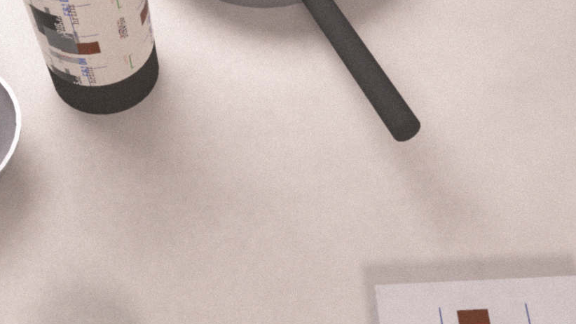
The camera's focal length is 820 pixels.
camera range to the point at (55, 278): 0.597 metres
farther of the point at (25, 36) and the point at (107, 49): the point at (25, 36)
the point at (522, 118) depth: 0.681 metres
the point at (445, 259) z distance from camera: 0.614 metres
